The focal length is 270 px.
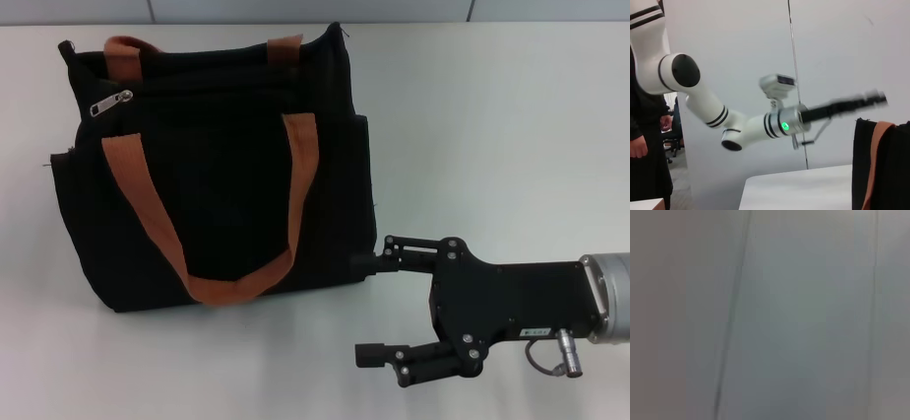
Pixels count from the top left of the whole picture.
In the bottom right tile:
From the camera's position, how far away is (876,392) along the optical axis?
670 millimetres

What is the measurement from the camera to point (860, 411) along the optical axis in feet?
2.08

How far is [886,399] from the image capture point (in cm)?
68.1

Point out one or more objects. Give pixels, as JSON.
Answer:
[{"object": "pale wall panel", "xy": [796, 315]}]

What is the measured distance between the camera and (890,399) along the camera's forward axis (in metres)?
0.69

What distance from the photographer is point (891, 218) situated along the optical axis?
29.06 inches
